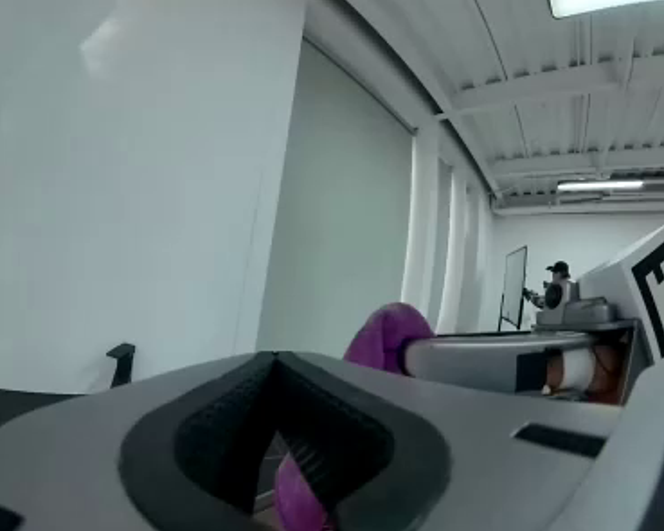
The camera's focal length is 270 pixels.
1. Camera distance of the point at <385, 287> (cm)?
The camera is 206.9 cm from the point at <385, 287>.
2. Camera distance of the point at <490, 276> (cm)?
Estimated at 426.9 cm.
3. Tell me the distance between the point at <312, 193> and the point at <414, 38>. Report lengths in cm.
My estimate is 145.0 cm.
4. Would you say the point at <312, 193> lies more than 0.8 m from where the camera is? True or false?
True.
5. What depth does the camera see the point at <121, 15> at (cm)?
Around 46.4 cm.
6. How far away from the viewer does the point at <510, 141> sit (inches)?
It's about 109.2 in away.
